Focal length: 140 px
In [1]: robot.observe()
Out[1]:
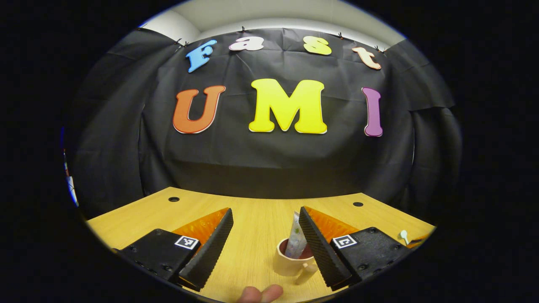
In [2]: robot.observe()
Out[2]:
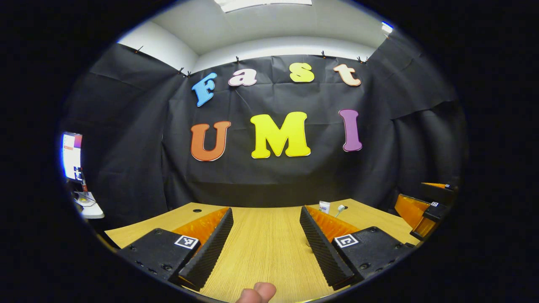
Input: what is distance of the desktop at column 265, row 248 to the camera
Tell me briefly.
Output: 10.2 inches or so.
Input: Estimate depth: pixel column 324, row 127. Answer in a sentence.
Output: It's about 20.9 inches away.
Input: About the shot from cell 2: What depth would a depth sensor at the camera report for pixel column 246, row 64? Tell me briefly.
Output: Estimated at 22.9 inches.
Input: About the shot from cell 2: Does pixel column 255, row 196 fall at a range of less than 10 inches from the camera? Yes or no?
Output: no
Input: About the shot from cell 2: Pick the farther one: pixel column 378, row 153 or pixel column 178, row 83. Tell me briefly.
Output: Pixel column 178, row 83, I'd say.
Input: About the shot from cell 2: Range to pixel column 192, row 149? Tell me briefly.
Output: 23.5 inches, roughly.
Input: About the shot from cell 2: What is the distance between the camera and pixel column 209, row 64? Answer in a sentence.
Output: It's roughly 25.3 inches from the lens.
